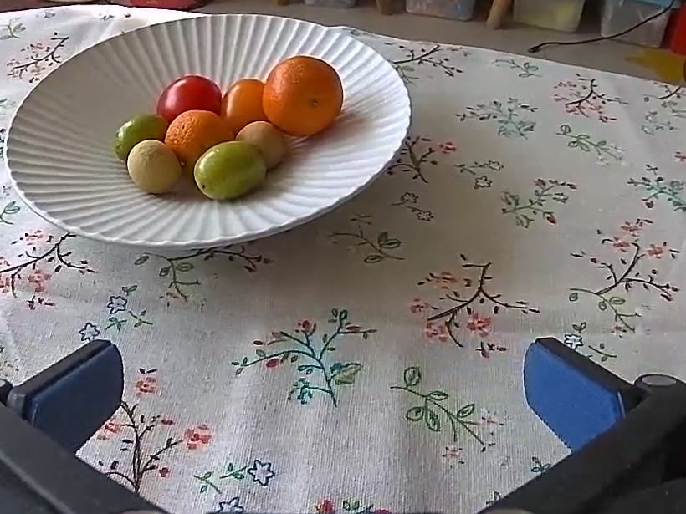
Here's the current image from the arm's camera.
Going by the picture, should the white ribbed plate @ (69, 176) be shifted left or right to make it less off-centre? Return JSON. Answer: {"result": "right"}
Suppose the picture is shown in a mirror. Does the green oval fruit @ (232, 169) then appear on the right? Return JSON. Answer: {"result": "yes"}
